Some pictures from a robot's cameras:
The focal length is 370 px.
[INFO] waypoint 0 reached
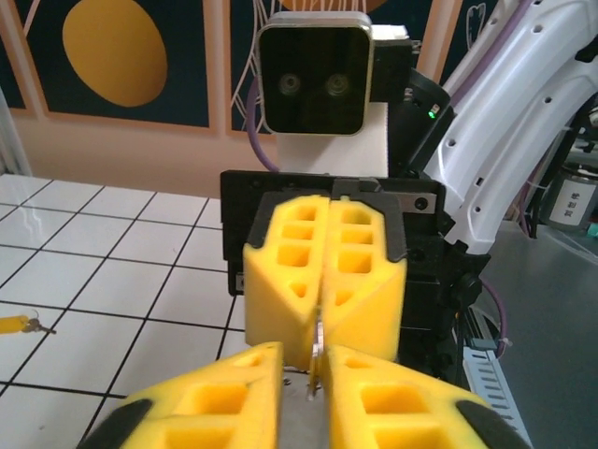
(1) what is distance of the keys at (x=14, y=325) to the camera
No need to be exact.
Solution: 427mm
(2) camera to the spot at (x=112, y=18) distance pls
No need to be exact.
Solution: 596mm
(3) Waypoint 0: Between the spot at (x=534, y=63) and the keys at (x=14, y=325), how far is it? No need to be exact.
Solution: 578mm
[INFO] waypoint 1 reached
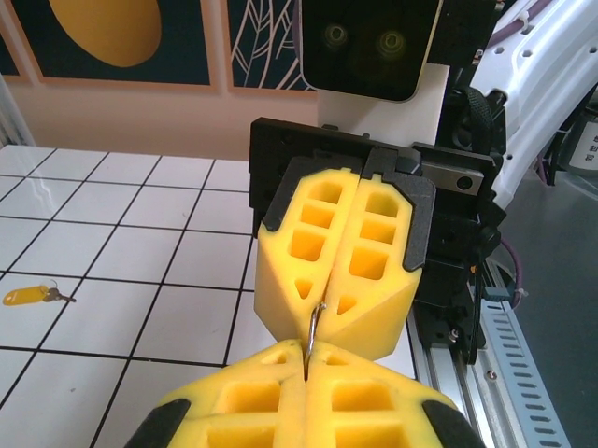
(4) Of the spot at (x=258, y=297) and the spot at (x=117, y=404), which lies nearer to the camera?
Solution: the spot at (x=258, y=297)
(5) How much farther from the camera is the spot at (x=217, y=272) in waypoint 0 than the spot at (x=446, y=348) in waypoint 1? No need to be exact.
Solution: 127mm
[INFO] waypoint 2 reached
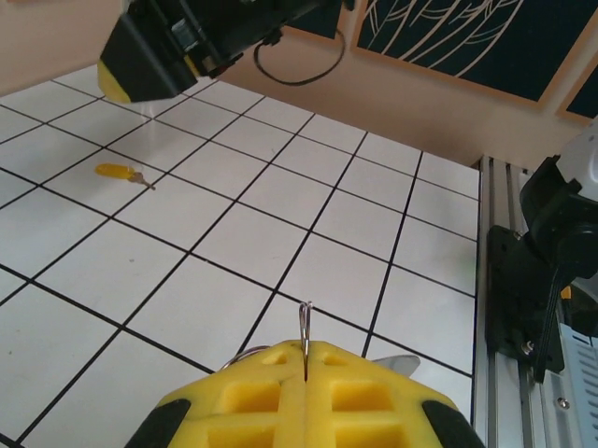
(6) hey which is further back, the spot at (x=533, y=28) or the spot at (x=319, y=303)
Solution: the spot at (x=533, y=28)
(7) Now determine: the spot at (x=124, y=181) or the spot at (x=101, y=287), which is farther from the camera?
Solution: the spot at (x=124, y=181)
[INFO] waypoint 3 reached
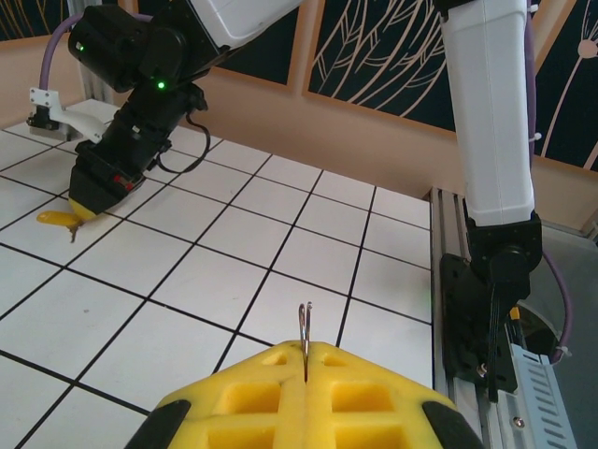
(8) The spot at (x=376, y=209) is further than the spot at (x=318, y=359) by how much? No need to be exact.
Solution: 525mm
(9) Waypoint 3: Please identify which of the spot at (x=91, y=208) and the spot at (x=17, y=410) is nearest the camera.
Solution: the spot at (x=17, y=410)
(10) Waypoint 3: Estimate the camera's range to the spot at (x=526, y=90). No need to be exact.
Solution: 294mm
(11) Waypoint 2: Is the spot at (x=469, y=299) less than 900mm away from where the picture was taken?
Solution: yes
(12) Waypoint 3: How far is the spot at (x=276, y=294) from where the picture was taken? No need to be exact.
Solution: 417mm
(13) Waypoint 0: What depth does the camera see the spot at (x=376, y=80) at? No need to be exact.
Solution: 142mm
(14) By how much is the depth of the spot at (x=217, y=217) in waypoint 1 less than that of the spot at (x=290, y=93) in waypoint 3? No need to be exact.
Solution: 136mm
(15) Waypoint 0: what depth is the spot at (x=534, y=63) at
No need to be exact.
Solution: 266mm
